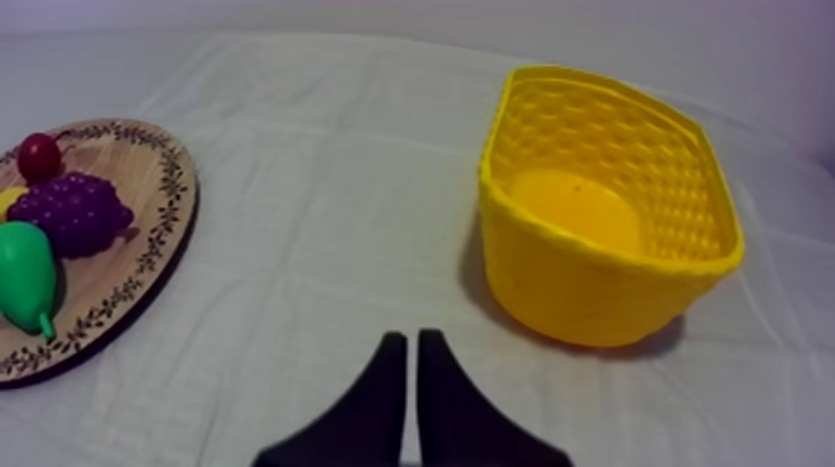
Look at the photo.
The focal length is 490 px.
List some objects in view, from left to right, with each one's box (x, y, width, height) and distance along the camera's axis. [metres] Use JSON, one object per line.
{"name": "round wooden plate", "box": [0, 119, 198, 266], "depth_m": 0.363}
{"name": "green toy vegetable", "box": [0, 222, 56, 118], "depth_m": 0.235}
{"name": "purple toy grapes", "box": [7, 173, 126, 85], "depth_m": 0.278}
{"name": "red toy fruit", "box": [17, 133, 45, 52], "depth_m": 0.328}
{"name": "yellow plastic basket", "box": [480, 66, 264, 281], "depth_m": 0.418}

